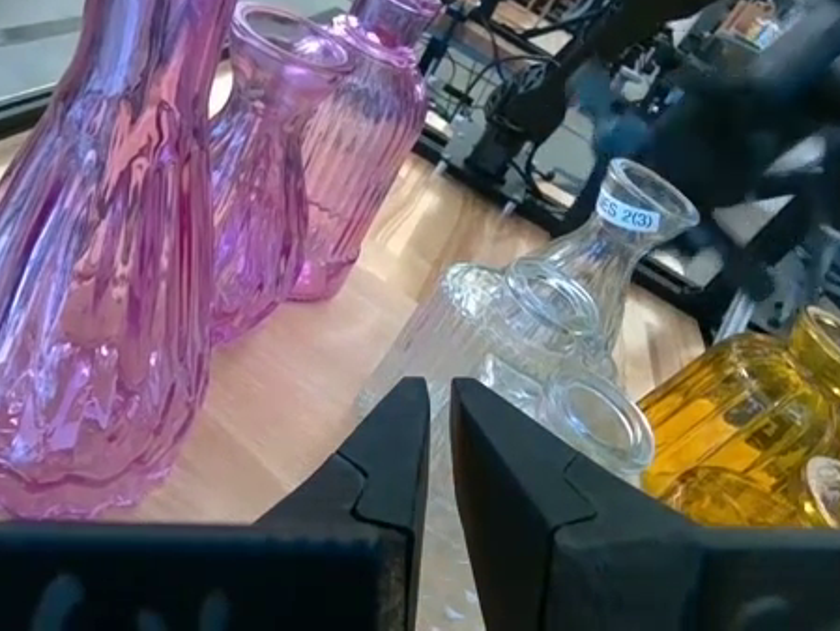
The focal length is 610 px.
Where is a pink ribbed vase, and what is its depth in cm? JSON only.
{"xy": [292, 62], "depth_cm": 17.0}
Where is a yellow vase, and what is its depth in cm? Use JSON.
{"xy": [753, 412], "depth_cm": 19.6}
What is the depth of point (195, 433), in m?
0.194
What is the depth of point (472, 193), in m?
0.824
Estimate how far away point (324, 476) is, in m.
0.068
